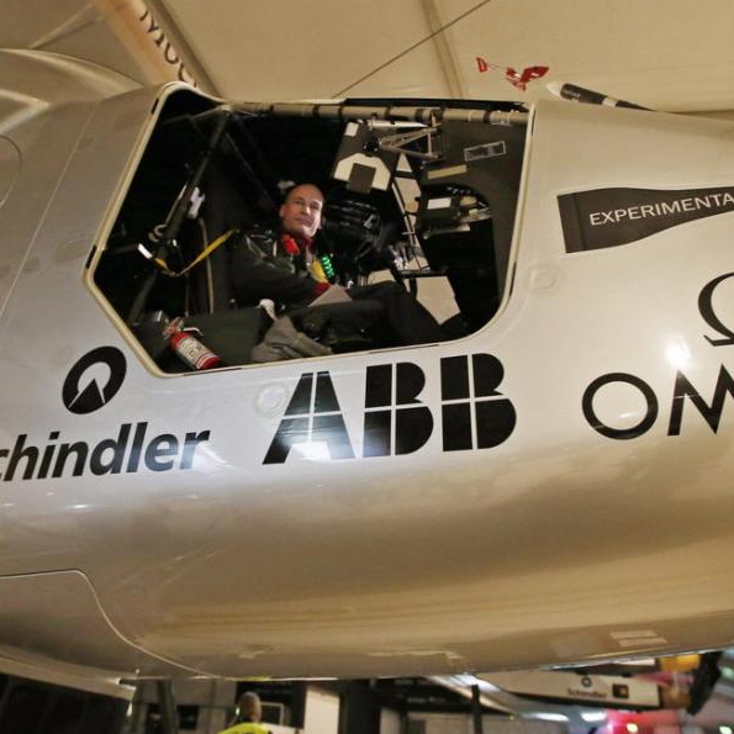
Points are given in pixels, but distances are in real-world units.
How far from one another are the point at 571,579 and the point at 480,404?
0.34 meters

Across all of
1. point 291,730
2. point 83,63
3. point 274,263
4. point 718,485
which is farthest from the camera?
point 291,730

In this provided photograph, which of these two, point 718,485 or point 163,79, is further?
point 163,79

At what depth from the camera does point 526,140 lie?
1633 mm

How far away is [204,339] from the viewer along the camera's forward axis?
5.63ft

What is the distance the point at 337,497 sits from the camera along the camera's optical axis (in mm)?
1249

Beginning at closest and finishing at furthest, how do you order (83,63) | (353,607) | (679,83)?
(353,607) < (83,63) < (679,83)

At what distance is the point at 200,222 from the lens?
7.35 ft

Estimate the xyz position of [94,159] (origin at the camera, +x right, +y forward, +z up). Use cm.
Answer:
(-78, 197, 59)

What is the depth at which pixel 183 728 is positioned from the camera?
652 centimetres

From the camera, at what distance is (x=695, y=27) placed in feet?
9.66

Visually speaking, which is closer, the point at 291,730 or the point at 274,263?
the point at 274,263

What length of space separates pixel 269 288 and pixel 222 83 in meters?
2.09

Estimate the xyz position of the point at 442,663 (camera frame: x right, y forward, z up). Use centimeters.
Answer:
(16, 149, -63)

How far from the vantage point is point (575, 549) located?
1174 millimetres

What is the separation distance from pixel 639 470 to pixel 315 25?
9.26 ft

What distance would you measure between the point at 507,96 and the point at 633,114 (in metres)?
2.14

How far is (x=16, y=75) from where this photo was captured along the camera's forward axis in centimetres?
247

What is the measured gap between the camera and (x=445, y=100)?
6.22ft

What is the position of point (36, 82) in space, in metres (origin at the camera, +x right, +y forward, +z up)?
(-1.16, 2.42, 1.00)

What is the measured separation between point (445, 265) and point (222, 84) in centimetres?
219

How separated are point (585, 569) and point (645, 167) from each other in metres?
0.84
